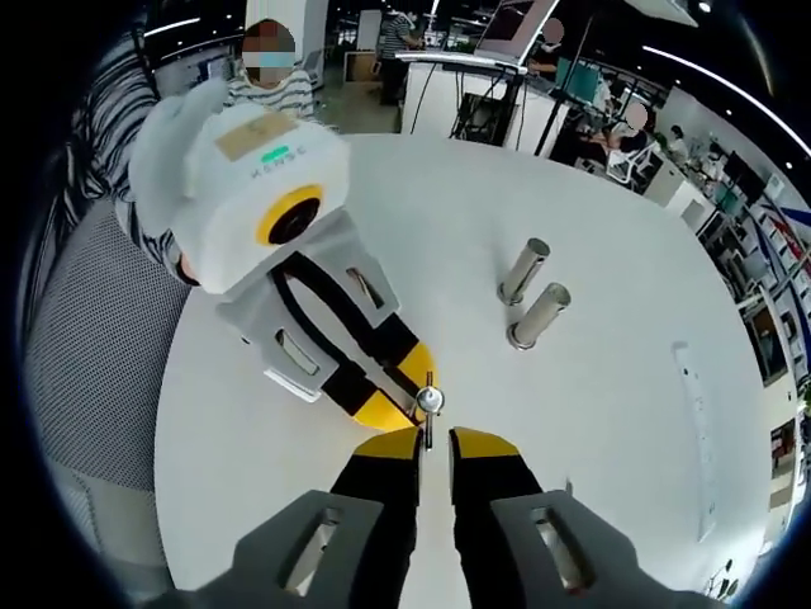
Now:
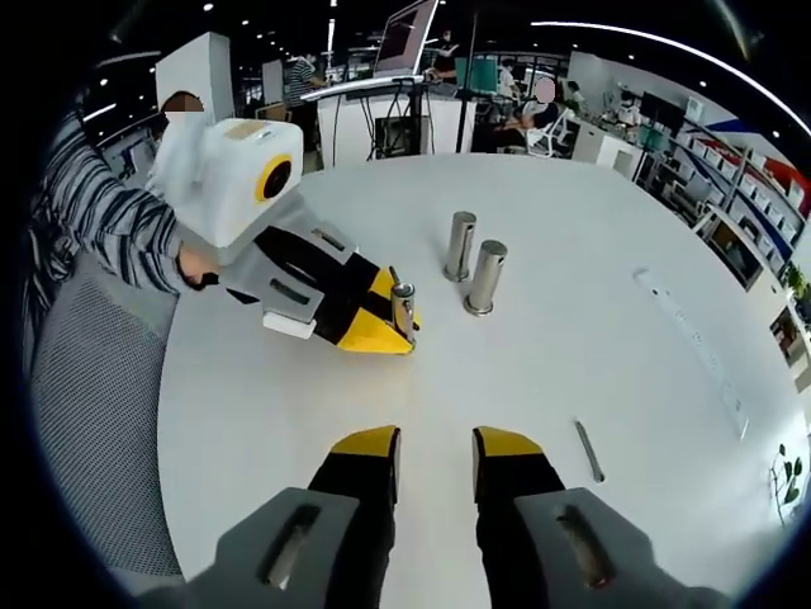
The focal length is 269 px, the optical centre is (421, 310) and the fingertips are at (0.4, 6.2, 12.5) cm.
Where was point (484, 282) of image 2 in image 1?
[535, 320]
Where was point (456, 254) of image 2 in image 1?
[517, 278]
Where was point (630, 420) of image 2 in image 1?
[614, 491]
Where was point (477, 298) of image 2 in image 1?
[523, 333]
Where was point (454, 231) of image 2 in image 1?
[522, 256]
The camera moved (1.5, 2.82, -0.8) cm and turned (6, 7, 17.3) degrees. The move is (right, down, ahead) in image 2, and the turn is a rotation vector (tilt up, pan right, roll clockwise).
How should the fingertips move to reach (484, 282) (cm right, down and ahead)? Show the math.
Match in image 1: (535, 320)
Lens distortion: small
With the camera's turn undone = (535, 320) rotated by (-6, -7, -17.3) degrees = (501, 319)
Shift in y = 319 - 282 = 37 px
Pixels from centre = 319 - 310 = 9 px
Depth = (focal length * move down - pixels from centre * move ahead) / shift = (269 * 2.82 - 9 * (-0.8)) / 37 = (758.58 - (-7.2)) / 37 = 765.78 / 37 = 20.7 cm
Right of the camera: about 4.9 cm
Down from the camera: about -2.3 cm
Offset = (right, down, depth) - fingertips = (4.9, -2.3, 20.7) - (0.4, 6.2, 12.5) = (4.5, -8.5, 8.2) cm
Between the fingers? no
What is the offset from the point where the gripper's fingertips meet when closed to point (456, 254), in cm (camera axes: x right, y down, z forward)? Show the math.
Match in image 1: (517, 278)
Lens distortion: small
With the camera's turn undone = (517, 278) rotated by (-6, -7, -17.3) degrees = (472, 285)
Shift in y = 285 - 254 = 31 px
Pixels from centre = 285 - 310 = -25 px
Depth = (focal length * move down - pixels from centre * move ahead) / shift = (269 * 2.82 - (-25) * (-0.8)) / 31 = (758.58 - 20) / 31 = 738.58 / 31 = 23.8 cm
Right of the camera: about 3.2 cm
Down from the camera: about -5.1 cm
Offset = (right, down, depth) - fingertips = (3.2, -5.1, 23.8) - (0.4, 6.2, 12.5) = (2.8, -11.3, 11.3) cm
Between the fingers? no
